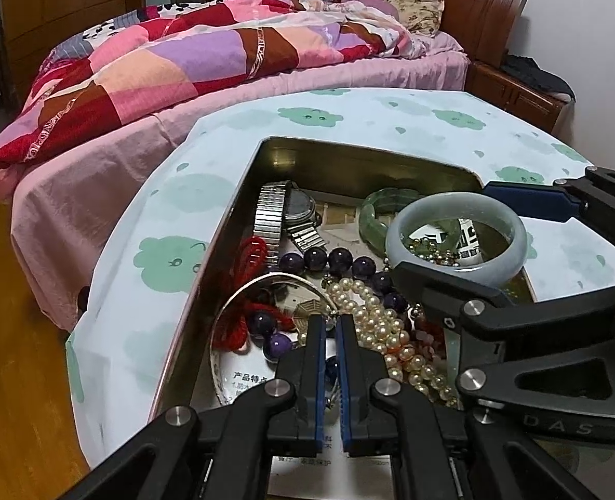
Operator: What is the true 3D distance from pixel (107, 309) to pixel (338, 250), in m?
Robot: ~0.139 meters
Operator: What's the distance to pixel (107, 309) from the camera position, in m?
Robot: ~0.154 meters
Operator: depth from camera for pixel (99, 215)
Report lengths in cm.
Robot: ~63.1 centimeters
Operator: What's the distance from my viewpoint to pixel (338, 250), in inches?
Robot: ~7.1 inches
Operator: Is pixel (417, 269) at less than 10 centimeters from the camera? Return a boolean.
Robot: false
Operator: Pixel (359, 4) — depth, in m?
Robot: ~1.195 meters
